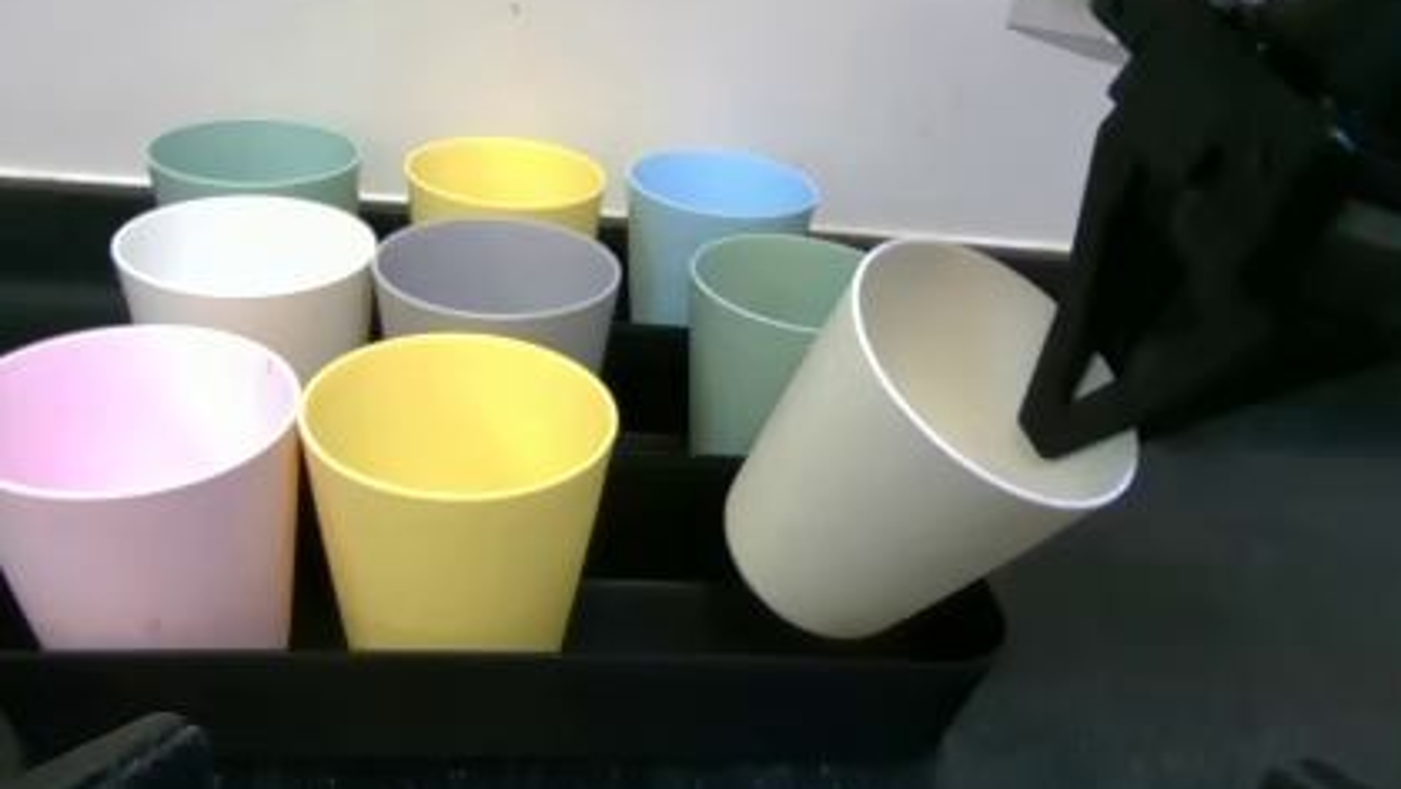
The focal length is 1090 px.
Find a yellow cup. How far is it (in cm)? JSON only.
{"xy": [463, 422], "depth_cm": 29.0}
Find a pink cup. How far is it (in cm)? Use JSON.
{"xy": [118, 439], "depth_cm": 26.7}
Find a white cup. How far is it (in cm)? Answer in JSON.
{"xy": [901, 489], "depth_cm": 23.5}
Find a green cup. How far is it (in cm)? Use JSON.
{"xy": [774, 275], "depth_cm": 36.9}
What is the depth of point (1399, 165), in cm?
17.6
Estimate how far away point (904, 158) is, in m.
0.481
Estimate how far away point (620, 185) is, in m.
0.473
